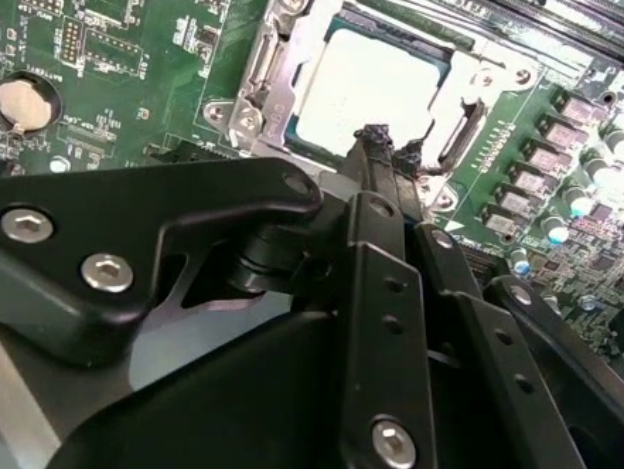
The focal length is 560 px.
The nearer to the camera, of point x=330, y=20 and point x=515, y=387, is point x=515, y=387.
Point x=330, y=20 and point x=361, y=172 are 6.2 cm apart.
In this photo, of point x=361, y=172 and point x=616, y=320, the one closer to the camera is point x=361, y=172.
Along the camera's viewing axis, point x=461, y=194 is 21.7 cm out.
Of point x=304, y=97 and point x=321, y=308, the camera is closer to point x=321, y=308.
